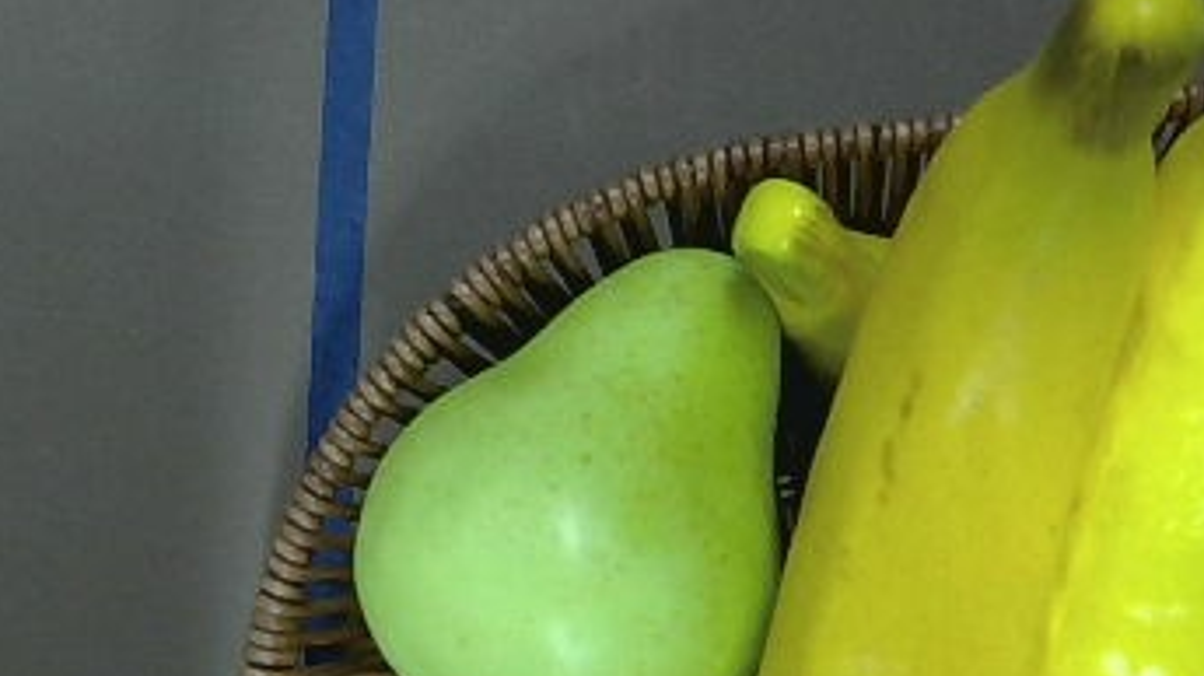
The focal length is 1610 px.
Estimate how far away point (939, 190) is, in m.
0.241
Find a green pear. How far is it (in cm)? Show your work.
Location: (568, 548)
Edge pixels: (362, 504), (775, 504)
Apparent size = 775 - 362 = 413 px
Physical size ~ 6.8 cm
Distance from the camera = focal length * physical size / apparent size = 1610 * 6.8 / 413 = 26.5 cm
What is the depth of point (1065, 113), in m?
0.225
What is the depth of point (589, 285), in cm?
29.7
